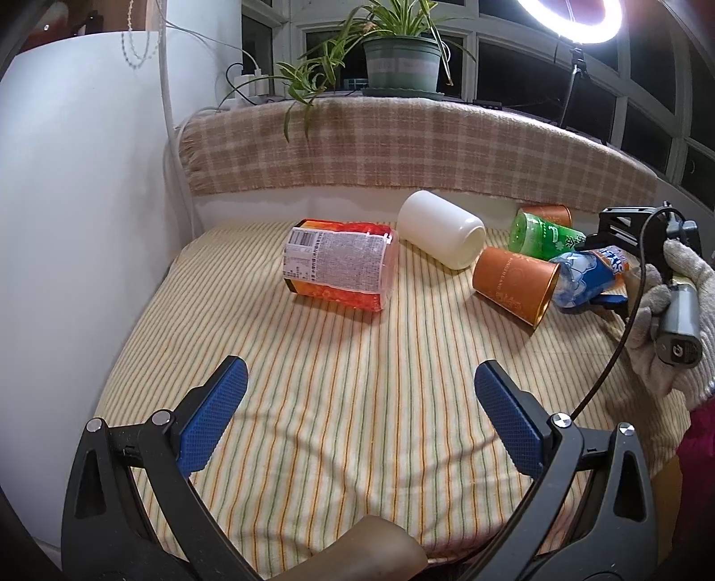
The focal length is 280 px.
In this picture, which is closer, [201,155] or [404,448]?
[404,448]

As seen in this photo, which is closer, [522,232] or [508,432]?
[508,432]

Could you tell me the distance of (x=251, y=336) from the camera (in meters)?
0.25

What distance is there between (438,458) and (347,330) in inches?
5.63

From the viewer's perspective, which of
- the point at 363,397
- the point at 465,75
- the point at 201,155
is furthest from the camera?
the point at 465,75

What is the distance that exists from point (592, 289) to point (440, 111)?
298 mm

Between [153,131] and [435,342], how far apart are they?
488mm

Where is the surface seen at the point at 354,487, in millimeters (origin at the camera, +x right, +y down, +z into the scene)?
(-2, 133, 144)

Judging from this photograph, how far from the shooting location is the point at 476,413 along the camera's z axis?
18.4cm

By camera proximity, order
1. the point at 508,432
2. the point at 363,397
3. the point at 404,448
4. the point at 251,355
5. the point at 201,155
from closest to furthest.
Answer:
the point at 508,432 → the point at 404,448 → the point at 363,397 → the point at 251,355 → the point at 201,155

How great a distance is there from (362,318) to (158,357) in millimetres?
220

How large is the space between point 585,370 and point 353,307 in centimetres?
25.7

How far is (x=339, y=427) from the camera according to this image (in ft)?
0.59

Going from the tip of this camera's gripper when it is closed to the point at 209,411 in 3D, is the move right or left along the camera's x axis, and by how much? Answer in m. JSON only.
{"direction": "left", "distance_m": 0.048}

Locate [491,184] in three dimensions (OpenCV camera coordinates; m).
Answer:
(0.202, -0.150, 0.364)

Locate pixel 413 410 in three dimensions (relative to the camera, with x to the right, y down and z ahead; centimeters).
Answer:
(4.2, 9.6, 19.0)

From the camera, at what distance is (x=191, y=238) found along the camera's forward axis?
0.44 meters

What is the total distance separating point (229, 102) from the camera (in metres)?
0.43

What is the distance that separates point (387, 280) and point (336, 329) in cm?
6.7

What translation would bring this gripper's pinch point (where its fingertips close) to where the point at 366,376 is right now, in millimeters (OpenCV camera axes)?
(7, 42, 86)

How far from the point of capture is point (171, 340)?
0.24 meters

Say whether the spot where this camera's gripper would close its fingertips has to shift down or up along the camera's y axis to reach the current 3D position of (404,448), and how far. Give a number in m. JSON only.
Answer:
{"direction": "down", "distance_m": 0.081}

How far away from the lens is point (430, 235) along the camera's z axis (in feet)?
1.03

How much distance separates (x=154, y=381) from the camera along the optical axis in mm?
200

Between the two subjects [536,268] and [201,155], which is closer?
[536,268]

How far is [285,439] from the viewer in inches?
6.77

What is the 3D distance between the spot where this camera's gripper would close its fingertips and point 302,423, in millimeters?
96
